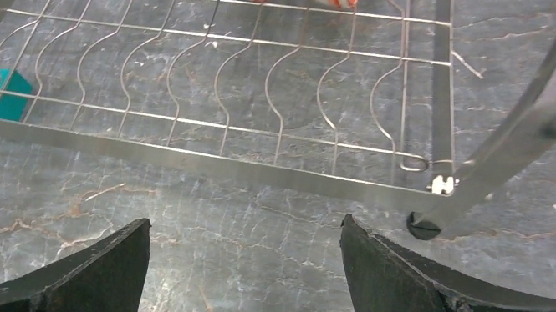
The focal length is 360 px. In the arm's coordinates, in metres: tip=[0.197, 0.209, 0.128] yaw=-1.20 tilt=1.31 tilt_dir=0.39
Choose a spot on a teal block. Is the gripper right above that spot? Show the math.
Teal block: at (6, 109)
Going straight down, the gripper lands at: (261, 277)
Gap right in the image ≈ -0.220 m
Gap up in the image ≈ 0.143 m
Image right, in the arm's axes = (cos(yaw), sin(yaw)) = (cos(-1.20), sin(-1.20)) = (0.362, -0.932)
Image up, in the arm's axes = (-sin(yaw), cos(yaw)) = (0.932, 0.362)
Move = gap right × image right + gap up × image up = -0.220 × (0.362, -0.932) + 0.143 × (0.932, 0.362) = (0.054, 0.257) m
Target = tip + move = (0.197, 0.209) + (0.054, 0.257) = (0.251, 0.466) m
Length of the move = √(0.054² + 0.257²) = 0.263 m
Lined up (within 0.02 m)? 0.263 ≥ 0.02, so no
